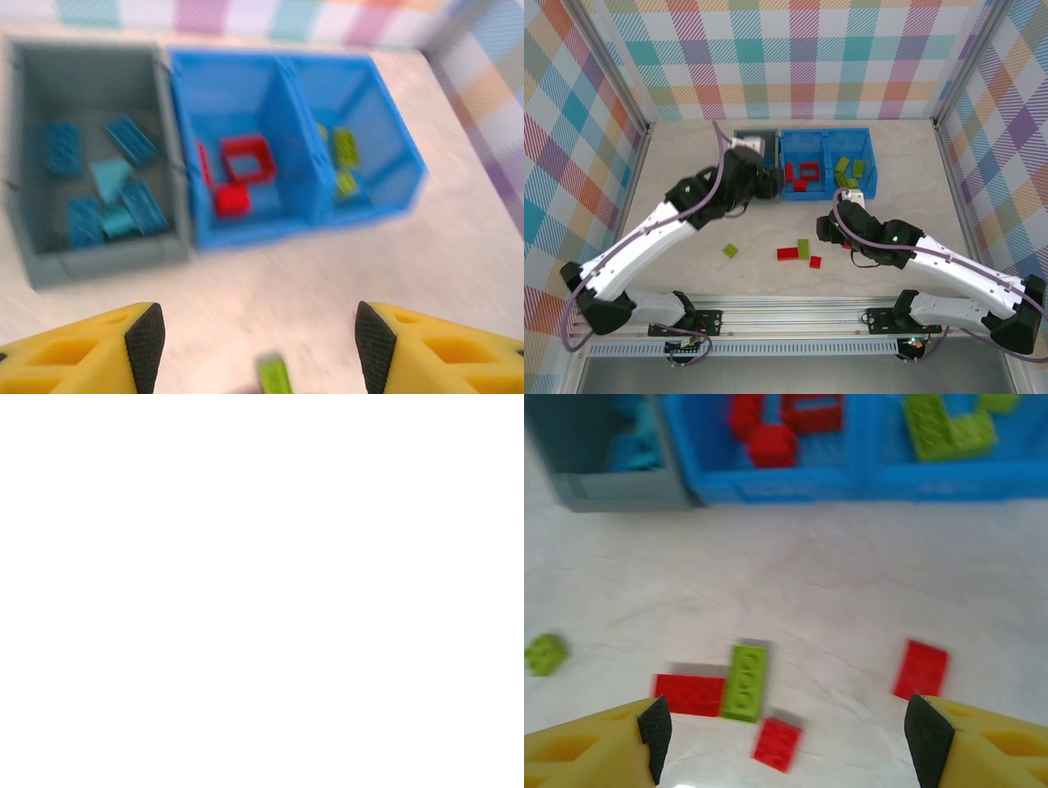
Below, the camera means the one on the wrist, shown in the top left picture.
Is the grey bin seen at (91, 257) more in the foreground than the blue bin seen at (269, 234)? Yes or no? yes
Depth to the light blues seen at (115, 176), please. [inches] It's 15.0in away.
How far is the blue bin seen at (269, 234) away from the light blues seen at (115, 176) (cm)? Just about 19.5cm.
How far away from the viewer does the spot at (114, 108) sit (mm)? I'd say 439mm.
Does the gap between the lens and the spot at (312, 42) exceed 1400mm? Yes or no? no
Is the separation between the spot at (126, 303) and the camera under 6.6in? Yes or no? no
